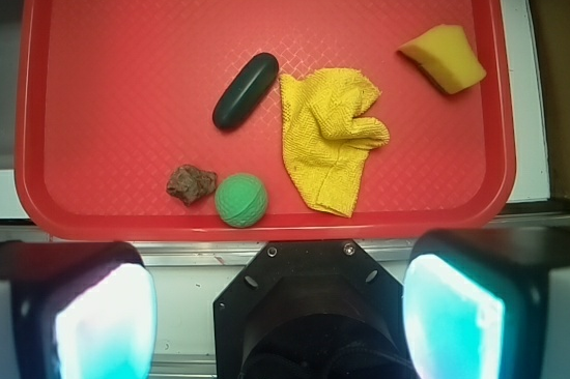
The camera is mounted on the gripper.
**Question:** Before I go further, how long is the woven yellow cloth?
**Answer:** Estimated 11.4 cm.

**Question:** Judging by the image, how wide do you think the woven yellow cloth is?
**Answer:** Roughly 8.1 cm.

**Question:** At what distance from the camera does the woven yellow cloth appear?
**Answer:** About 26.8 cm.

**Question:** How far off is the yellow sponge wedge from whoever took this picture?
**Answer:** 25.7 cm from the camera.

